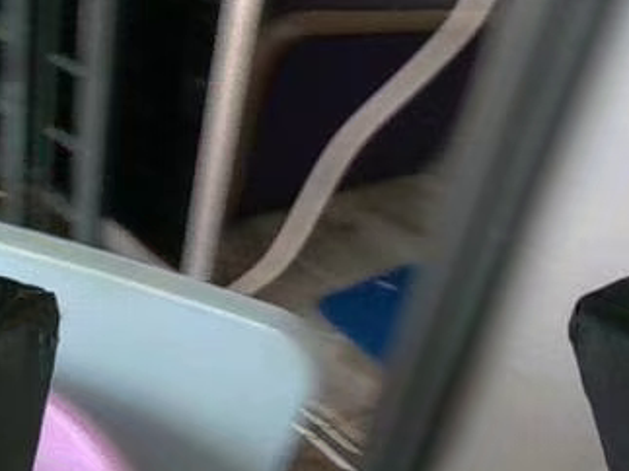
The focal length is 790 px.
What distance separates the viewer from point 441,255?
34.60 inches

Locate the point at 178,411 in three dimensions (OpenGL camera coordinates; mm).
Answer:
(-87, -111, -489)

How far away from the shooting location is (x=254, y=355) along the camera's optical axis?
467mm

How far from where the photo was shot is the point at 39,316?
9.2 cm

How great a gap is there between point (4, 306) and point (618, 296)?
7.4 cm

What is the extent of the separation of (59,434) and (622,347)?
40.1cm

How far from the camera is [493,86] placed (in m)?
0.789

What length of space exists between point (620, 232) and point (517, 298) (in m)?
0.140

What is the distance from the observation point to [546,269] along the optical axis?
864mm

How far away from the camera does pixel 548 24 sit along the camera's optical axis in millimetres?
748

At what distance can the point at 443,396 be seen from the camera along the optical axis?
3.139ft

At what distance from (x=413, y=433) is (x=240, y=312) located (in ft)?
1.888

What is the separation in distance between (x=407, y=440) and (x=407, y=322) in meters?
0.162

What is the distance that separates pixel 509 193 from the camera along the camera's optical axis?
835 millimetres

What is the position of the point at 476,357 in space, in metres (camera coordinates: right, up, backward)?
(0.189, -0.144, -0.942)

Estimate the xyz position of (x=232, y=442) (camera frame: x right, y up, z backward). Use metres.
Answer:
(-0.052, -0.131, -0.493)

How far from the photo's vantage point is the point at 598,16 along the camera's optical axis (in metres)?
0.760

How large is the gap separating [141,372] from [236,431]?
0.070 meters
